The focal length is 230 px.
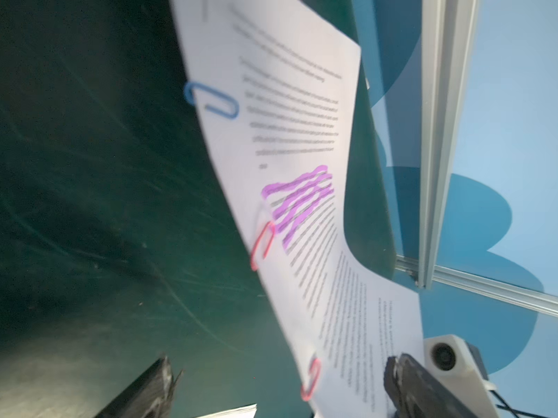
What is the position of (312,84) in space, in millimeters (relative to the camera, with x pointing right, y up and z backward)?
(25, 87, -184)

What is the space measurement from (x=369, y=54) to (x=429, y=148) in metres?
0.111

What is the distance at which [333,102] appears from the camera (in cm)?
21.6

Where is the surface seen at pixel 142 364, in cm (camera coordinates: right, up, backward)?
(-7.1, -7.6, -11.7)

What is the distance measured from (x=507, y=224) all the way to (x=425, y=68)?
332 millimetres

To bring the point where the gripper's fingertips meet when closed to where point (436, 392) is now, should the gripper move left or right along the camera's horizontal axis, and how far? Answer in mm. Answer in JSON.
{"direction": "right", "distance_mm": 46}

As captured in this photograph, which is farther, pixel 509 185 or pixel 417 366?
pixel 509 185

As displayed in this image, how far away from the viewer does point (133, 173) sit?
0.338 ft

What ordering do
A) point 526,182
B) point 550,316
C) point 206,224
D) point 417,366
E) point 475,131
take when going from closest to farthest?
point 417,366, point 206,224, point 475,131, point 526,182, point 550,316

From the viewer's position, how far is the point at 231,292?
160 millimetres

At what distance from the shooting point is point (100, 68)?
90 mm

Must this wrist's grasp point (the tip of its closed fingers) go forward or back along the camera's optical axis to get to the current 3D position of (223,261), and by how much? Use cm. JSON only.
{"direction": "forward", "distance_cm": 6.0}

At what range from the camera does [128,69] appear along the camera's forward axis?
9.7 cm

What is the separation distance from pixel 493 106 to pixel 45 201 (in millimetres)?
353

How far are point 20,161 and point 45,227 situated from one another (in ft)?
0.069

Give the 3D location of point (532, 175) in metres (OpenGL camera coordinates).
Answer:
(0.310, 0.038, -0.283)

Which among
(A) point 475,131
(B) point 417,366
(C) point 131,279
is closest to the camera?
(B) point 417,366

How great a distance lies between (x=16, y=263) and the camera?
0.079 metres

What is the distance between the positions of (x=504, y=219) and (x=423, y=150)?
0.236 m

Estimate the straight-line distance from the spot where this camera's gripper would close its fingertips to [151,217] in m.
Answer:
0.084

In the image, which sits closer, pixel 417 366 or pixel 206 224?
pixel 417 366

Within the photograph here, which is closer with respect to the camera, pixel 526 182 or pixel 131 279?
pixel 131 279

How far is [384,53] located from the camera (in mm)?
241

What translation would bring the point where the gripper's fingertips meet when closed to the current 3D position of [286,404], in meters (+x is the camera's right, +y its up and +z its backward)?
(0.007, -0.158, -0.169)

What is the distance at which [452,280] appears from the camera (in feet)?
1.935

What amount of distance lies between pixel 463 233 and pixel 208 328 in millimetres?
498

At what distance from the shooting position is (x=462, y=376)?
0.172 meters
